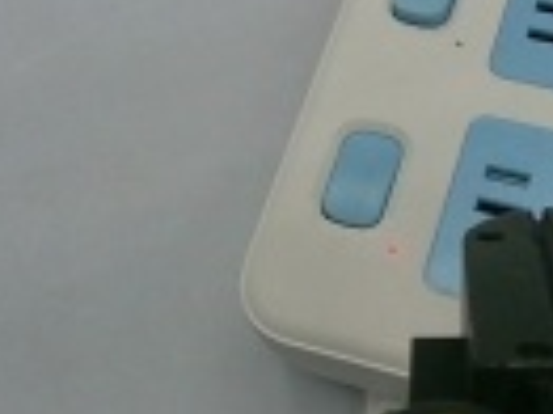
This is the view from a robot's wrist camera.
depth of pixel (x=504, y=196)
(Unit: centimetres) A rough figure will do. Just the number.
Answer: 16
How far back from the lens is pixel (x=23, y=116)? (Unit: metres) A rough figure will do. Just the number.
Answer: 0.22
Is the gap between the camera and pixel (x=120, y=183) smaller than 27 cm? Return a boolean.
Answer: True
